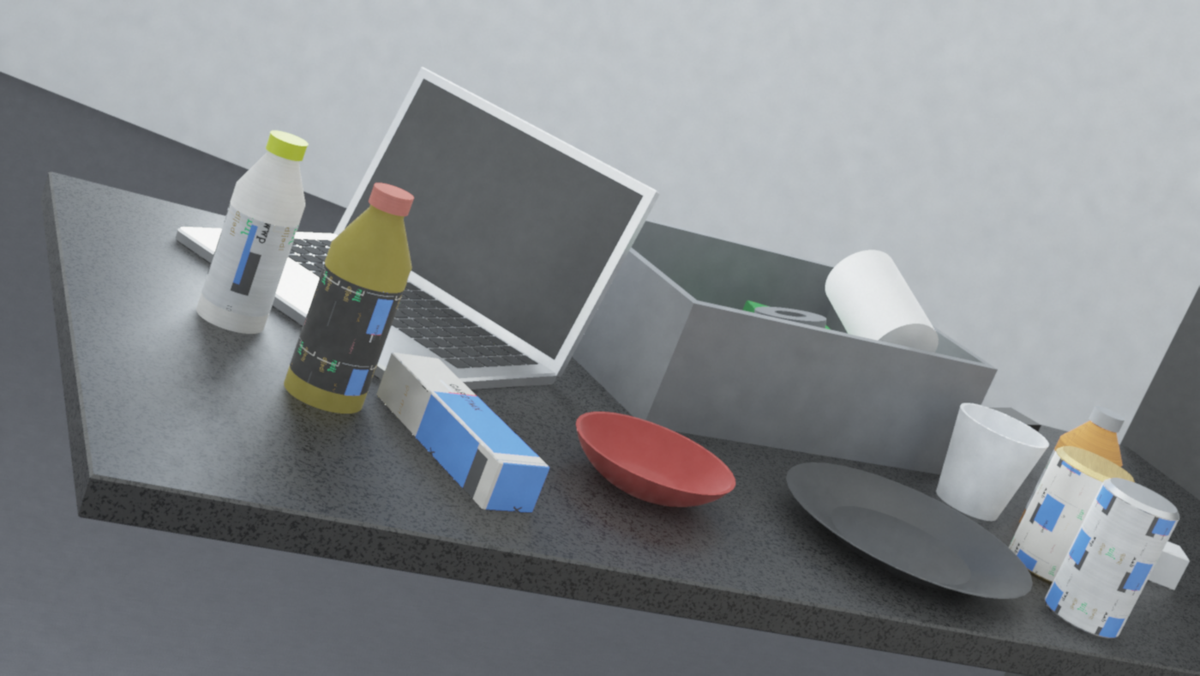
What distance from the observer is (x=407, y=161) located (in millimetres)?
1572

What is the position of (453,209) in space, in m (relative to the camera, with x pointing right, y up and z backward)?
(-0.137, 0.120, -1.535)

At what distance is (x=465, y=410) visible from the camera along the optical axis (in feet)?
3.938

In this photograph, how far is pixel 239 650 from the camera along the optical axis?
2211 mm

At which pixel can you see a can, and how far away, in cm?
(1060, 509), 143.2 cm

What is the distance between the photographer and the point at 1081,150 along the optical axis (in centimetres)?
430.2

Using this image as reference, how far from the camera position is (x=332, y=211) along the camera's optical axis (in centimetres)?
443.8

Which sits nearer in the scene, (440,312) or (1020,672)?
(1020,672)

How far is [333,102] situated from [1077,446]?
322.7 cm

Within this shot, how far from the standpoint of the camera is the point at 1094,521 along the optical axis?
1.353 m

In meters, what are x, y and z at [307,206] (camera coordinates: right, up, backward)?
(-0.785, 0.353, -4.394)

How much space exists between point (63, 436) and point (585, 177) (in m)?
1.446

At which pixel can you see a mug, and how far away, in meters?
(879, 302), 1.592 meters

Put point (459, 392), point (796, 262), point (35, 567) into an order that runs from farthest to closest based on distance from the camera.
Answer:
1. point (35, 567)
2. point (796, 262)
3. point (459, 392)

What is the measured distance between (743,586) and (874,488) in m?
0.321

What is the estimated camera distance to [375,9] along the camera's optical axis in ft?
14.369

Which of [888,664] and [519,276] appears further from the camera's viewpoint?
[888,664]

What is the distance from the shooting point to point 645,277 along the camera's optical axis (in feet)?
4.839

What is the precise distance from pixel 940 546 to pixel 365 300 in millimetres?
562
